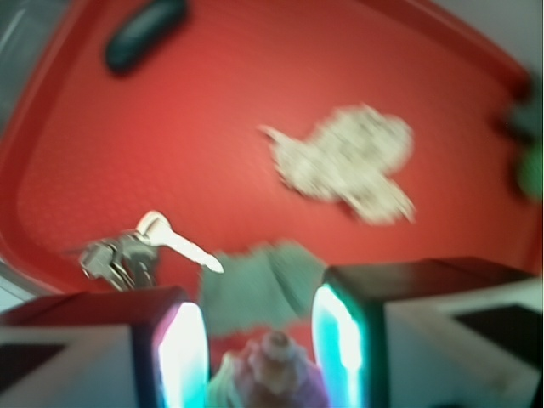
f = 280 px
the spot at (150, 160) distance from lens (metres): 0.194
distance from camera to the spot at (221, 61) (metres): 0.195
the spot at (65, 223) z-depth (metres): 0.193
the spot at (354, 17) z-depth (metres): 0.197
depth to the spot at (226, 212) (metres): 0.195
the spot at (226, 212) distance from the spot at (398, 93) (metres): 0.150
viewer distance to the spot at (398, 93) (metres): 0.197
